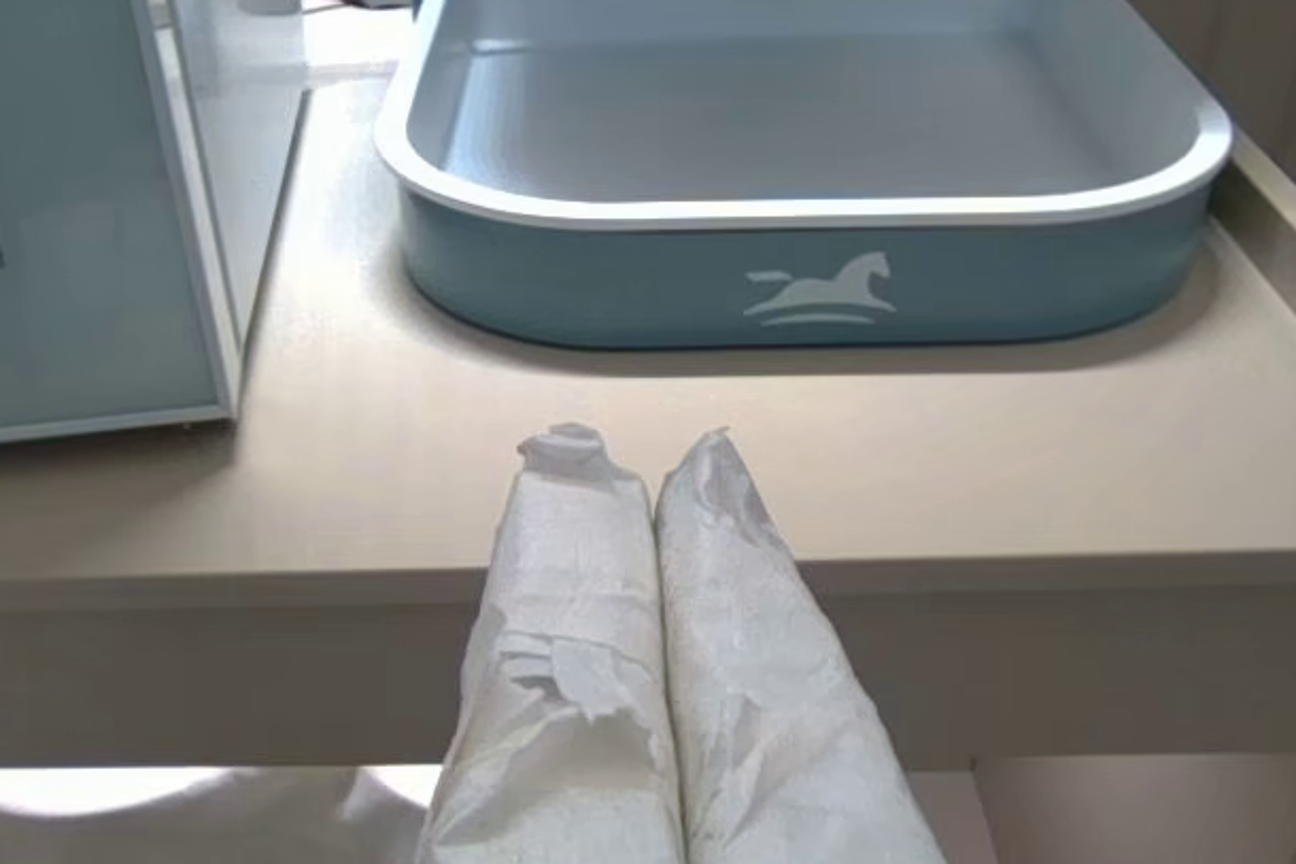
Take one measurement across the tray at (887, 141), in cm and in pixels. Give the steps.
True size ≈ 33.4 cm
Endpoints: (383, 156), (1231, 132)
Apparent size = √((1231 − 383)² + (156 − 132)²) = 848 px
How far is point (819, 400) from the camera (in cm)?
51.3
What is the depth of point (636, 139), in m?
0.708
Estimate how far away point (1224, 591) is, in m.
0.454
